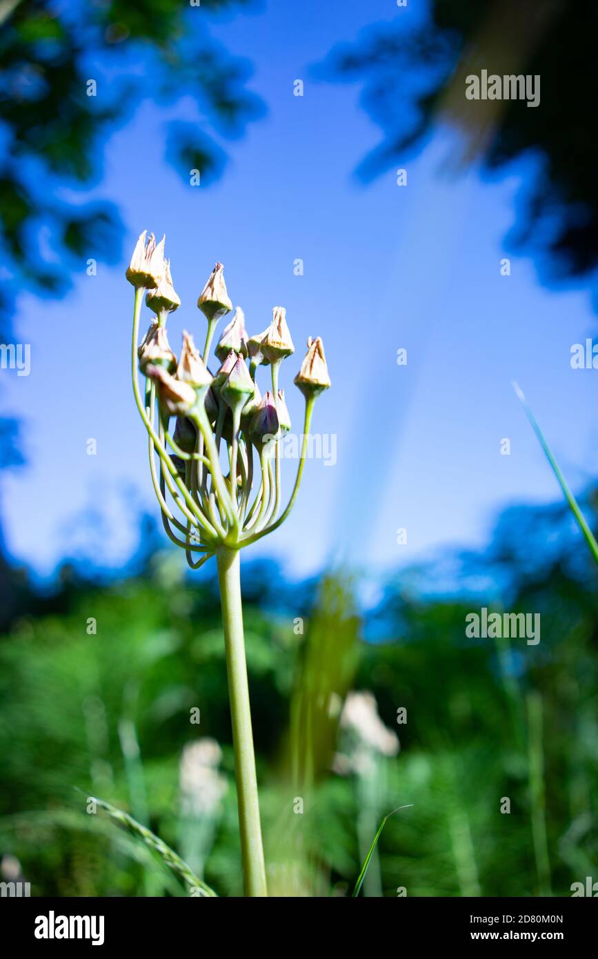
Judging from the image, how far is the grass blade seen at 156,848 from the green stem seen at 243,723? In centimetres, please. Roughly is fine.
5
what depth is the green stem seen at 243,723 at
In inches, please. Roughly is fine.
13
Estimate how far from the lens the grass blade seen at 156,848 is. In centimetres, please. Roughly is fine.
34
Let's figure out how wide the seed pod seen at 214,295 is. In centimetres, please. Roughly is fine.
1
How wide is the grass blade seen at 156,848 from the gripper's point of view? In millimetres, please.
4
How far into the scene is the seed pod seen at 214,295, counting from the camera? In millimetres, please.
385
